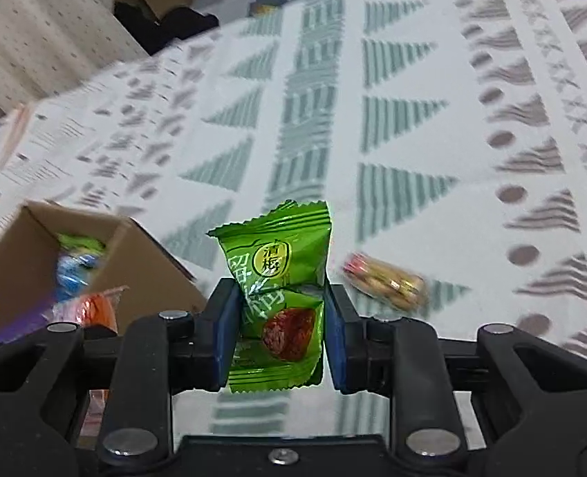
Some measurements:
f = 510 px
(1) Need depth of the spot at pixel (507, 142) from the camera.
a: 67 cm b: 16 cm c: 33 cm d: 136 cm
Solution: c
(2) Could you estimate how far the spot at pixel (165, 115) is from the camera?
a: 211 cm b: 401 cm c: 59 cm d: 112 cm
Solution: c
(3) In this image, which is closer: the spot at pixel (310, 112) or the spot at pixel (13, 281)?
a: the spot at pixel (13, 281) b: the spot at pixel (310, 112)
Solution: a
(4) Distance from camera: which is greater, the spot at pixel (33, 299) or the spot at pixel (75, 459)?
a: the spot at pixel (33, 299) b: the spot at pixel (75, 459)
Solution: a
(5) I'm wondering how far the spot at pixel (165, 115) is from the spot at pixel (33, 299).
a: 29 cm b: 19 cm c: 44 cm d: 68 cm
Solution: a
